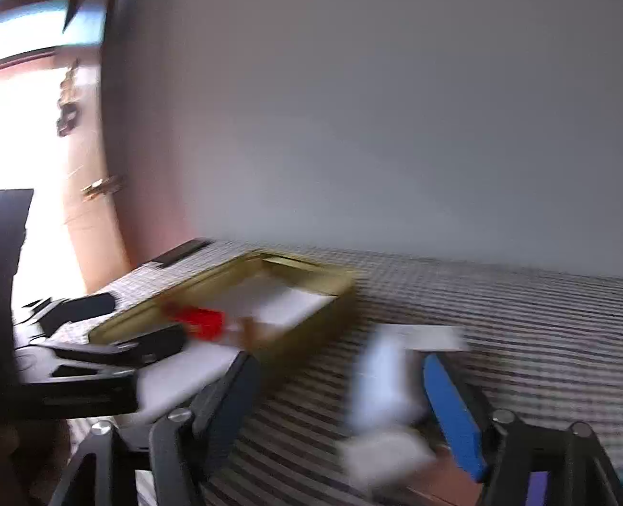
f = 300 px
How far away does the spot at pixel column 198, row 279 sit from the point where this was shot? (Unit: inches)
Approximately 14.8 inches.
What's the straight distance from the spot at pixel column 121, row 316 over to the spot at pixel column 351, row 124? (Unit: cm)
Straight line: 44.8 centimetres.
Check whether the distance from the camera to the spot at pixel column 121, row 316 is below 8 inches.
No.
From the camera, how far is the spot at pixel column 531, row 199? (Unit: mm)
It's roughly 355 millimetres from the lens.
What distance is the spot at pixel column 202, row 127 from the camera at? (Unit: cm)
Roughly 63.7 centimetres.
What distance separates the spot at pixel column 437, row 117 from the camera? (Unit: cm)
The spot at pixel column 437, row 117 sits about 39.2 centimetres away.
